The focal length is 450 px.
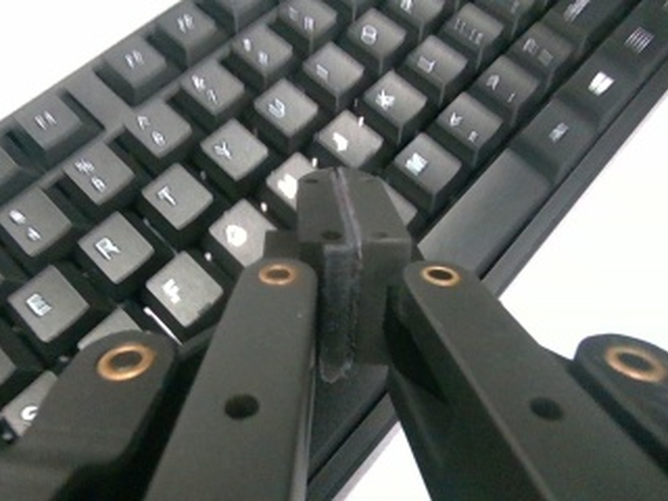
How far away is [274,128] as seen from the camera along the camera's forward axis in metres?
0.118

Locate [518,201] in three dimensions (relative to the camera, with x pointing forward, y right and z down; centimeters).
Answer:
(12.1, 4.7, -1.3)

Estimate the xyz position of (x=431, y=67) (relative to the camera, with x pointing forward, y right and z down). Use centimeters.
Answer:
(13.1, 2.7, -5.2)

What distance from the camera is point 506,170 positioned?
0.402 ft

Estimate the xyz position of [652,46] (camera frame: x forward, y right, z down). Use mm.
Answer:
(144, 96, -62)

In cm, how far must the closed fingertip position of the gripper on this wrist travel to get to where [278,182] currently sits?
1.7

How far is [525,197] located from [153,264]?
3.74 inches

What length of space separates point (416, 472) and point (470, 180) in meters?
0.076

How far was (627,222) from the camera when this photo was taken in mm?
142

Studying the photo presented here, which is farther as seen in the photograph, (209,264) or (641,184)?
(641,184)

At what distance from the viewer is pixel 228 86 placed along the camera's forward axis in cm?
12.1

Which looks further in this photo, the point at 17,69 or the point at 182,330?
the point at 17,69

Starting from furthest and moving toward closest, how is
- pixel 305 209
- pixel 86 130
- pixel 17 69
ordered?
pixel 17 69, pixel 86 130, pixel 305 209

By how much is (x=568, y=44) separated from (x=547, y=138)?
3.5cm

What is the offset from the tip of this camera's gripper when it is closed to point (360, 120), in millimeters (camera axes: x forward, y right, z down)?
(18, 10, -31)

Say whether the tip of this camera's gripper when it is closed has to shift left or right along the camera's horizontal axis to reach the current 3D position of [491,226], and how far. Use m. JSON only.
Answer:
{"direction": "right", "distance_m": 0.042}

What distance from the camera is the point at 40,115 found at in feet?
0.369

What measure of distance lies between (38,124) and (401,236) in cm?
9.8

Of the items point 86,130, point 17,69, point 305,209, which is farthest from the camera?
point 17,69

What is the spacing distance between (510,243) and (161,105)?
0.098 m

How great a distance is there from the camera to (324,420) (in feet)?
0.316

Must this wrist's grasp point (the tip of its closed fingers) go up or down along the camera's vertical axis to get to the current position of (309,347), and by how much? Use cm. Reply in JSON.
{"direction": "down", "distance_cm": 1.8}

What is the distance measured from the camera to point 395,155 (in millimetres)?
125

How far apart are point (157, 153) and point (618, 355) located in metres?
0.104

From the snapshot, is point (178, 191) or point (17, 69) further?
point (17, 69)

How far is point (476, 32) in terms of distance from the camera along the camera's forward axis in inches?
5.40

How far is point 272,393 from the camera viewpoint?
0.055m
